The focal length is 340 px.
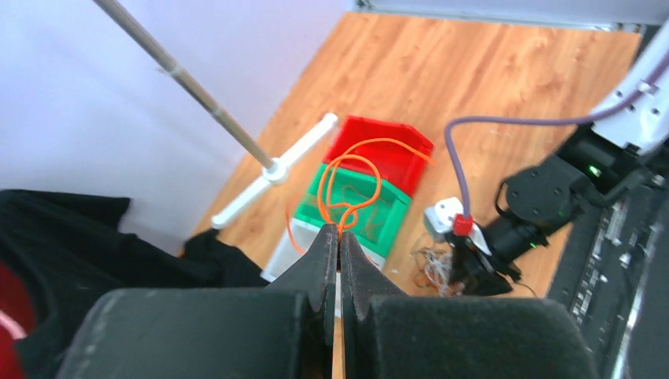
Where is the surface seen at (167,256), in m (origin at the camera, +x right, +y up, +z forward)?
(-0.323, -0.118, 0.632)

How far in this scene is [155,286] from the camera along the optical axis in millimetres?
600

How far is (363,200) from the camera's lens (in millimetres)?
686

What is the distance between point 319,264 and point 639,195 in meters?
0.640

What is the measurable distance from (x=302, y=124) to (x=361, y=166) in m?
0.222

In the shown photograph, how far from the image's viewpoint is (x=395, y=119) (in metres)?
0.757

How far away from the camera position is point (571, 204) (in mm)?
337

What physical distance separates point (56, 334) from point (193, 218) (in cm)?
51.0

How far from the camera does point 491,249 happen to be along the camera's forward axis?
1.290 ft

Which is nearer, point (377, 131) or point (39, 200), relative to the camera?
point (39, 200)

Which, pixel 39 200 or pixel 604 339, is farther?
pixel 39 200

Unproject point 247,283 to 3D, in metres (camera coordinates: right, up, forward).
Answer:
(-0.186, -0.179, 0.678)

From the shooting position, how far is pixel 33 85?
1.619ft

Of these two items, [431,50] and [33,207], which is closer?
[33,207]

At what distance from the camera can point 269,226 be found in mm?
741

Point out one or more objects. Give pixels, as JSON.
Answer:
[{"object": "looping orange cable", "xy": [358, 178]}]

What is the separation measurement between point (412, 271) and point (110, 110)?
595mm

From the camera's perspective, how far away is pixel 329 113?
836 mm
